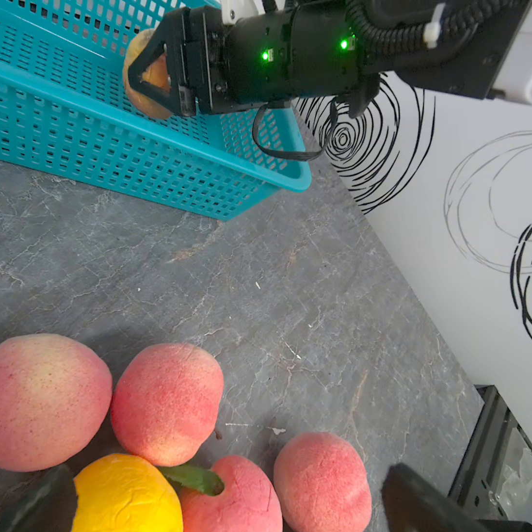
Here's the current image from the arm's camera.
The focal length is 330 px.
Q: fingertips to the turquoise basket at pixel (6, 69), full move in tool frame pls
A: left 13.2 cm, up 11.3 cm, forward 16.7 cm
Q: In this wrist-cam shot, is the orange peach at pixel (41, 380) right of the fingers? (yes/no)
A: no
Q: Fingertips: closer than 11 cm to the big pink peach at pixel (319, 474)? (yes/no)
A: no
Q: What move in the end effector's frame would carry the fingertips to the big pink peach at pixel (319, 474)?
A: right 6.9 cm, down 13.6 cm, forward 10.0 cm
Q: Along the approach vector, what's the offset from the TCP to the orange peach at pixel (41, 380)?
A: 7.0 cm
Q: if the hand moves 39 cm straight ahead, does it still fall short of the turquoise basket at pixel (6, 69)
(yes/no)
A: no
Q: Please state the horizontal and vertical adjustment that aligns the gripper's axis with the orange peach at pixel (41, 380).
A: left 9.7 cm, down 2.6 cm
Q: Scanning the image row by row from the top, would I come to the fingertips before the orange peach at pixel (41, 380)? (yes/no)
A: no
